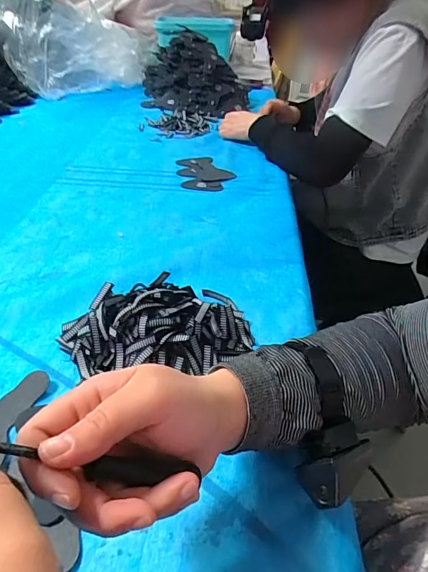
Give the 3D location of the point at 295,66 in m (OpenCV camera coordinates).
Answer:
(0.209, -0.564, 1.019)

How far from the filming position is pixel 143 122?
1.00m

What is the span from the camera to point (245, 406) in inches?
9.94

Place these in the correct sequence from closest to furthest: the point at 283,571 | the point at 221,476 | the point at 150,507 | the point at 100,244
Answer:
the point at 150,507, the point at 283,571, the point at 221,476, the point at 100,244

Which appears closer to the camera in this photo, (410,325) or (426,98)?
(410,325)

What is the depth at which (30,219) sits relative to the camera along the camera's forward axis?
0.61m

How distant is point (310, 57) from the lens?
977 mm

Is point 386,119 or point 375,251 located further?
point 375,251

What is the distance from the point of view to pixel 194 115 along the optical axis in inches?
41.20

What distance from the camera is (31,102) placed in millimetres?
1149

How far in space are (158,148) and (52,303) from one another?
53.8 cm

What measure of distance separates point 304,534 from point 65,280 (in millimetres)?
370

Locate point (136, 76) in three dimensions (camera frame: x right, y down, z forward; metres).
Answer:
(-0.260, -0.706, 1.341)

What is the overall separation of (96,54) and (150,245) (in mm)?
1018

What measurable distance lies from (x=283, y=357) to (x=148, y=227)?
14.76 inches

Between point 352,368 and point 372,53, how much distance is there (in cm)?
63.9

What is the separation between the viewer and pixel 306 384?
277mm

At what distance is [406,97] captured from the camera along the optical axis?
0.71 meters

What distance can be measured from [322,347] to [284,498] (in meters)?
0.12

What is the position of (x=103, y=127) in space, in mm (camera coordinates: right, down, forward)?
(-278, -395, 992)

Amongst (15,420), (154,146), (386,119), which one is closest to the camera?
(15,420)

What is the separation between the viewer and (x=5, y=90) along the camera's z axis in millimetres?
1097

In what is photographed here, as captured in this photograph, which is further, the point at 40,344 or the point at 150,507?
the point at 40,344
